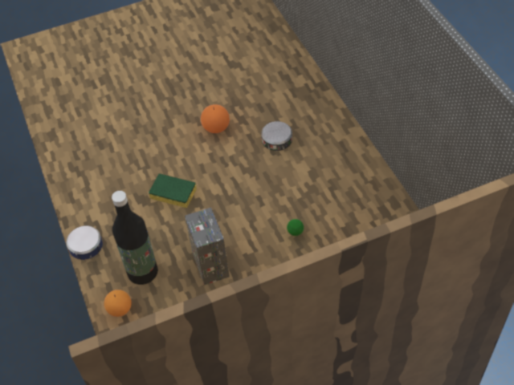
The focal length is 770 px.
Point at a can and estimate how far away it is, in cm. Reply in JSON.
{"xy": [84, 242], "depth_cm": 191.0}
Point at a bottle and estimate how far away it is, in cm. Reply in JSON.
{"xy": [133, 242], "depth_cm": 172.9}
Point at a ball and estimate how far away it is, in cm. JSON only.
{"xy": [295, 227], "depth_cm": 190.0}
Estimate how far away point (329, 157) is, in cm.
208.4
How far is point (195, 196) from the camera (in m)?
2.026
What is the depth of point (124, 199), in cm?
165.1
